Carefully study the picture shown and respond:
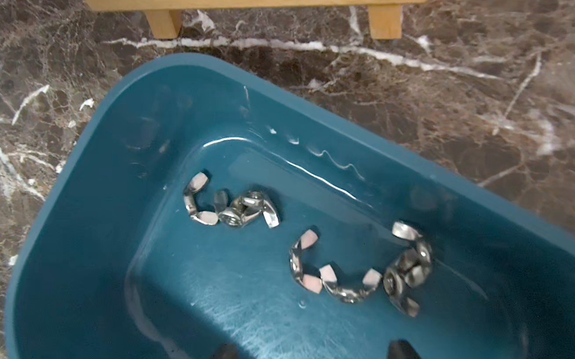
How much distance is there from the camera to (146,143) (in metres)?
0.17

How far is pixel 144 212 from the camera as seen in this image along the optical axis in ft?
0.64

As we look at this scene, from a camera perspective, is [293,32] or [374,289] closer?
[374,289]

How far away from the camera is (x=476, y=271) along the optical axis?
0.15m

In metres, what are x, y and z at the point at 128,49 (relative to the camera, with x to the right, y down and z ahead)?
(-0.120, -0.092, 0.239)

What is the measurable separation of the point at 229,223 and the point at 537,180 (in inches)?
7.01

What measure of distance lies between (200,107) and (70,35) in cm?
16.2

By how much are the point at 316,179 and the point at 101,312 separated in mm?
146

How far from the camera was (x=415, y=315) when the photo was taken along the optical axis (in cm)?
15.3

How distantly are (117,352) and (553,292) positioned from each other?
22.1 centimetres

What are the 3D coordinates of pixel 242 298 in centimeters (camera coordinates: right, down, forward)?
(-2.7, 6.8, 18.0)

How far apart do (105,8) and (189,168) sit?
0.323ft

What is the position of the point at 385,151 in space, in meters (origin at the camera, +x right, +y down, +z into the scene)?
(0.038, -0.010, 0.112)

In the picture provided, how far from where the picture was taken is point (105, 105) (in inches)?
5.86

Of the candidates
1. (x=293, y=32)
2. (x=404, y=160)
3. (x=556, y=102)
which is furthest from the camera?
(x=293, y=32)

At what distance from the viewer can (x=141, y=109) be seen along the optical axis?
16.1 cm

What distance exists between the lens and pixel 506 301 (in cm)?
14.4

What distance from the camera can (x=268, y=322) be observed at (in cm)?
17.4

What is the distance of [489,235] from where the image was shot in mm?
121

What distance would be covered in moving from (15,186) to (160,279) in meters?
0.15

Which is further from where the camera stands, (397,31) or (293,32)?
(293,32)

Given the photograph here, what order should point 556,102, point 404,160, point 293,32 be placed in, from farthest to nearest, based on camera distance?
point 293,32
point 556,102
point 404,160
